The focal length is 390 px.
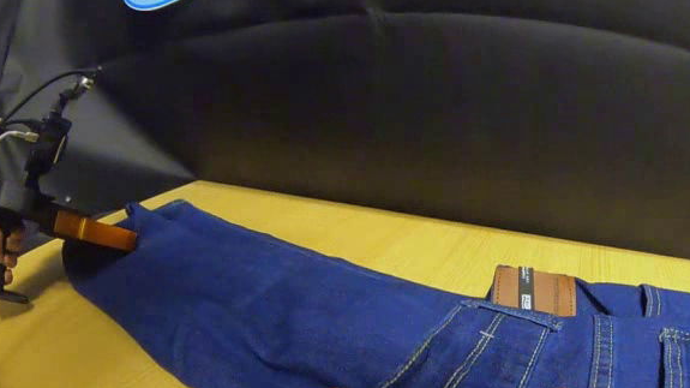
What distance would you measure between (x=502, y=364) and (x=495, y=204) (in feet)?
0.862

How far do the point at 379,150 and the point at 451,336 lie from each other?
29.2cm

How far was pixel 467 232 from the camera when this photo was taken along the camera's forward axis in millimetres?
415

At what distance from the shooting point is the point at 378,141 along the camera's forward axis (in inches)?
17.21

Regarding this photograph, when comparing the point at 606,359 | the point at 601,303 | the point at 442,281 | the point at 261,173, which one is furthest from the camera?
the point at 261,173

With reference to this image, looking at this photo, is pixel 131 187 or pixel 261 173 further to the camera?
pixel 131 187

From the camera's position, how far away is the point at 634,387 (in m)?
0.129

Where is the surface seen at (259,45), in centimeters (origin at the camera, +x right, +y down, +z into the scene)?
(-11.7, -21.1, 44.7)

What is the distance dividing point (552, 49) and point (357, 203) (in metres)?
0.330

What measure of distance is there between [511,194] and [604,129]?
0.130 meters

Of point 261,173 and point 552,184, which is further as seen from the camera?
point 261,173

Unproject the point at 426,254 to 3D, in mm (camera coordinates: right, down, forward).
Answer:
(83, 69, 380)

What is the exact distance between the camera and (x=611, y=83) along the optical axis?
261mm

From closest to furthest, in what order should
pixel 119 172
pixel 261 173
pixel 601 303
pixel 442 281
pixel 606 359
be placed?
pixel 606 359 → pixel 601 303 → pixel 442 281 → pixel 261 173 → pixel 119 172

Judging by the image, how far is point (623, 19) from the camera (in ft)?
0.743

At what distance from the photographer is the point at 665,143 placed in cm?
25.4

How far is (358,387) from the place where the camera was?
0.170 m

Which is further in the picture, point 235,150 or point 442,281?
point 235,150

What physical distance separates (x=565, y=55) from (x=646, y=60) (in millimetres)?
72

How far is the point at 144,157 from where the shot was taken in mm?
770

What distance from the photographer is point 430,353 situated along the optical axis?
0.595 feet

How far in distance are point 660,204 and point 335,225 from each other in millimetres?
373

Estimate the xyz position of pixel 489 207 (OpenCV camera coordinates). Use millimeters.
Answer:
(160, 15, 406)
